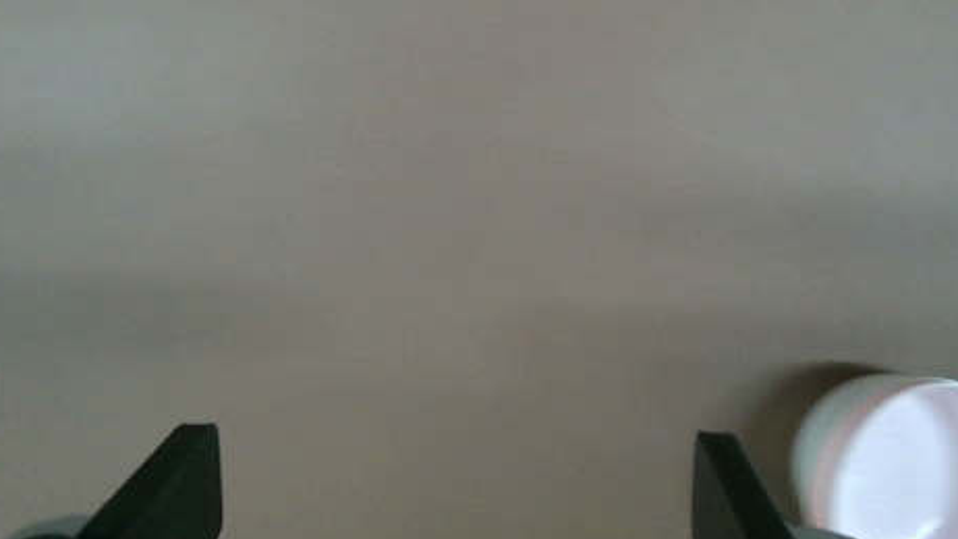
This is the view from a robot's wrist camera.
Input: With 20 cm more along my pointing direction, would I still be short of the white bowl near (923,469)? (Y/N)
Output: Y
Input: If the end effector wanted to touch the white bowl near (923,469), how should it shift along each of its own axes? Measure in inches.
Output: 8.9 in to the right; 4.5 in down; 9.6 in forward
